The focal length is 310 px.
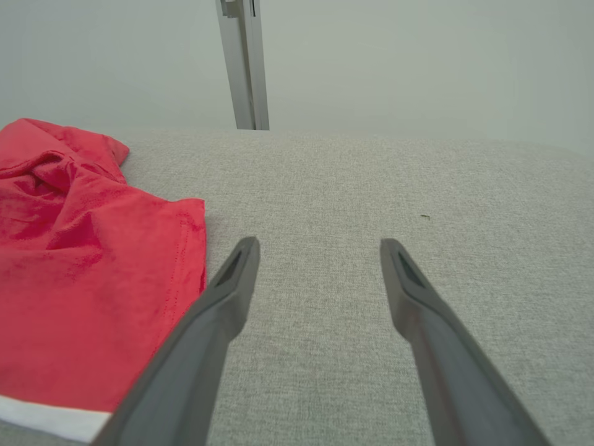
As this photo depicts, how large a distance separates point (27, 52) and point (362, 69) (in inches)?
28.15

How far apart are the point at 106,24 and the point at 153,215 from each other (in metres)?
0.62

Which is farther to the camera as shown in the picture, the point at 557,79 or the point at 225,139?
the point at 557,79

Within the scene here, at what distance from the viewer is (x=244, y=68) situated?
2.072 feet

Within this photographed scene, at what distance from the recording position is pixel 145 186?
281mm

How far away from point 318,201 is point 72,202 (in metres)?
0.18

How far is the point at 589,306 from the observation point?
0.18m

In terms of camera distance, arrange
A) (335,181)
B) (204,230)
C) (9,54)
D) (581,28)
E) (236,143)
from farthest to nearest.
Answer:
1. (9,54)
2. (581,28)
3. (236,143)
4. (335,181)
5. (204,230)

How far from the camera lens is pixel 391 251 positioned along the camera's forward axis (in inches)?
3.81

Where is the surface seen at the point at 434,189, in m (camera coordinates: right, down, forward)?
(0.126, -0.030, 0.275)

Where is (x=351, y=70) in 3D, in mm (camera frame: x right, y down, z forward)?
(109, -306, 605)

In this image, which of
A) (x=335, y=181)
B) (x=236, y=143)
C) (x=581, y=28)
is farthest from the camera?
(x=581, y=28)

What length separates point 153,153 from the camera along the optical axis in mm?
338

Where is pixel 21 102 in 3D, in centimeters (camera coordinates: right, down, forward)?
(-65.4, -28.6, 72.0)

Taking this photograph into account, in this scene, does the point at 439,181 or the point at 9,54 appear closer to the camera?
the point at 439,181

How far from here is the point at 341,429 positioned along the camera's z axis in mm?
138

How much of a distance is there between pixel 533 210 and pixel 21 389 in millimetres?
369

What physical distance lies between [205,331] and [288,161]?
10.32 inches

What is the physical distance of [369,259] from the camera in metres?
0.21

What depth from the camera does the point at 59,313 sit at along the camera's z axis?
17.8cm

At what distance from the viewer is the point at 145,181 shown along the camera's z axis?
0.29 metres

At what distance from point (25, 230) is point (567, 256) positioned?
39.7 centimetres

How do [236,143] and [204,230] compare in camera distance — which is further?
[236,143]
